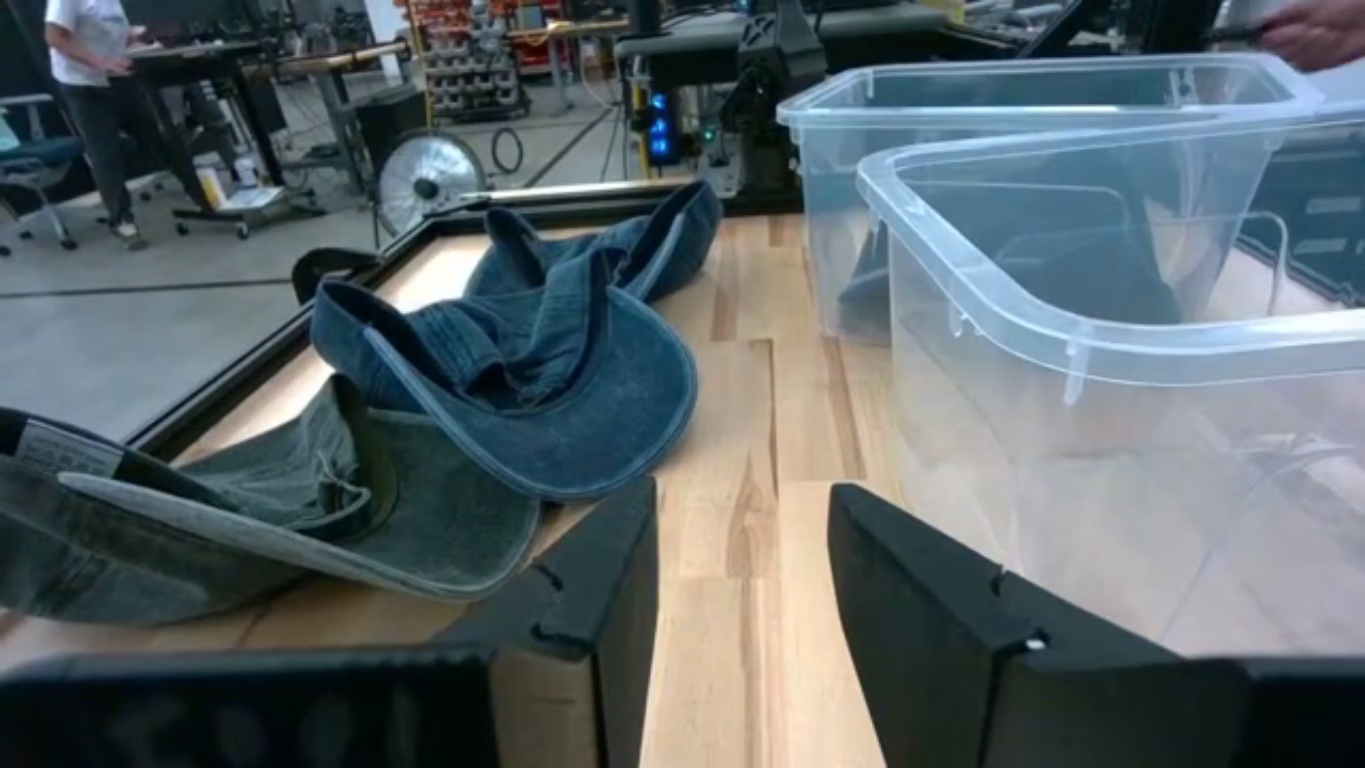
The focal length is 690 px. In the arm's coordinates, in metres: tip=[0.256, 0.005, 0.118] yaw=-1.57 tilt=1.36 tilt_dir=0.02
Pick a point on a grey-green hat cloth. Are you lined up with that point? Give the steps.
Grey-green hat cloth: at (376, 478)
Spot straight below the gripper: below the picture
Error right in the picture ~ -0.112 m
Error up in the picture ~ 0.082 m
Picture right, in the arm's axes = (cos(yaw), sin(yaw)) = (cos(-1.57), sin(-1.57)) = (0.001, -1.000)
Picture up, in the arm's axes = (-sin(yaw), cos(yaw)) = (1.000, 0.001)
Move = error right * picture right + error up * picture up = -0.112 * (0.001, -1.000) + 0.082 * (1.000, 0.001) = (0.082, 0.112) m
Goal = tip + move = (0.256, 0.005) + (0.082, 0.112) = (0.338, 0.117) m
Length of the move = sqrt(0.082**2 + 0.112**2) = 0.139 m
Lined up (within 0.02 m)? 0.139 >= 0.02, so no
